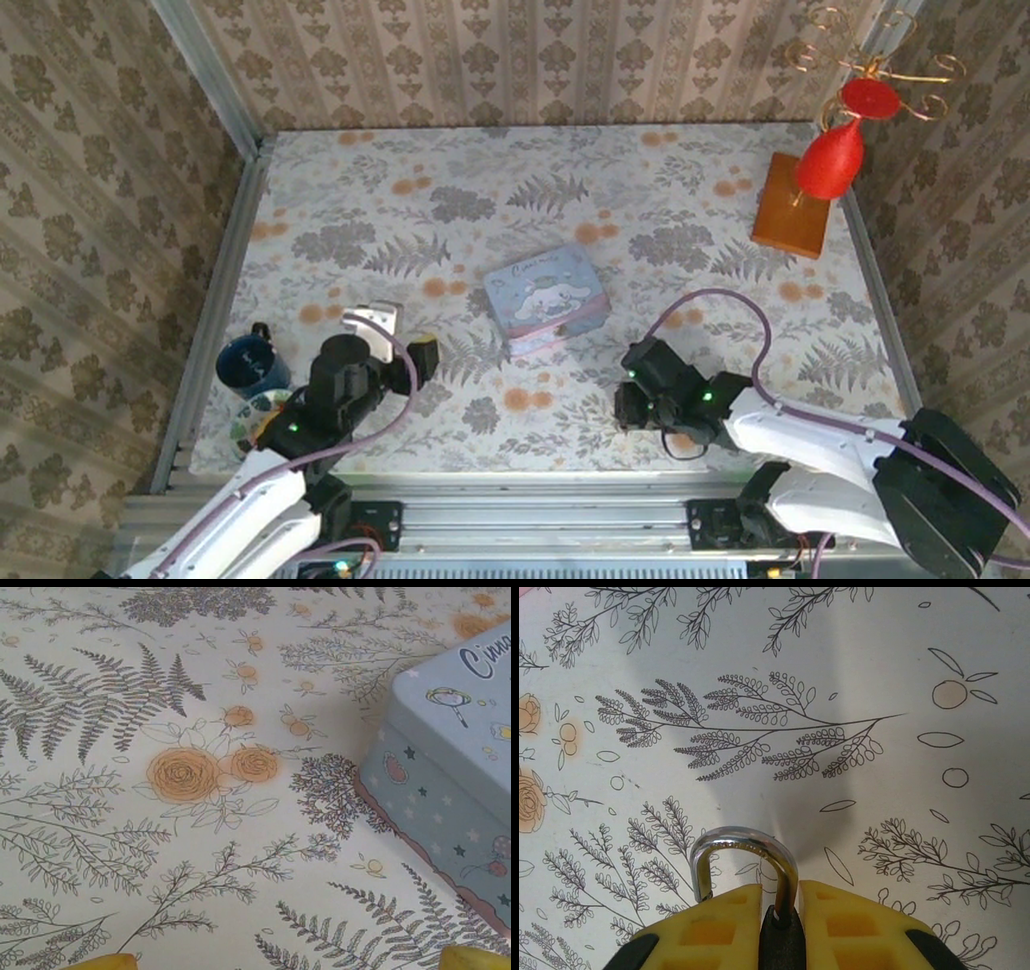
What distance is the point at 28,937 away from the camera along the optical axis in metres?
0.201

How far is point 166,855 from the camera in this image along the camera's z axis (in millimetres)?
232

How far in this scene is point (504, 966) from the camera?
7.8cm

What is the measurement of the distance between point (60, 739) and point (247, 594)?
0.202 meters

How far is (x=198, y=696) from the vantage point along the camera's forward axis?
305 mm

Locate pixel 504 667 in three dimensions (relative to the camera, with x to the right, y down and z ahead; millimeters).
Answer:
(128, -57, 233)

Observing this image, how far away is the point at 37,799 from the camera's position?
0.803 ft

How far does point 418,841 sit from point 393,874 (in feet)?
0.075

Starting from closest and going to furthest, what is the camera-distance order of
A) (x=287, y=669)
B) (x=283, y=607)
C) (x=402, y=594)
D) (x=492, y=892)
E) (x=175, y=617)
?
(x=492, y=892), (x=287, y=669), (x=175, y=617), (x=283, y=607), (x=402, y=594)

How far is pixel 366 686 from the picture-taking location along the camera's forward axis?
33.1cm

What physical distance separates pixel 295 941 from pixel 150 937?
0.066 m

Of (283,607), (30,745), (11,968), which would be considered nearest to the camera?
(11,968)

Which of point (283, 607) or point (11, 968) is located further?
point (283, 607)

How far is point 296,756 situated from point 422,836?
88 mm

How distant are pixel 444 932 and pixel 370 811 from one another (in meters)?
0.076

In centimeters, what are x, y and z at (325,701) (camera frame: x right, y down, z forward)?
(4.8, -5.2, 31.5)

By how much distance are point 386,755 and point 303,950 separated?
104 millimetres

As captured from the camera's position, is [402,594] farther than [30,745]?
Yes

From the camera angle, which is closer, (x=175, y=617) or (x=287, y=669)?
(x=287, y=669)

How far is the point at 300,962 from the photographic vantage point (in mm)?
204

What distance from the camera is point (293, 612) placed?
0.378m

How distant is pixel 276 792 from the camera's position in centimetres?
26.3

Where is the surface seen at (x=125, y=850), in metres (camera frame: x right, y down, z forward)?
(-0.064, 0.036, 0.231)
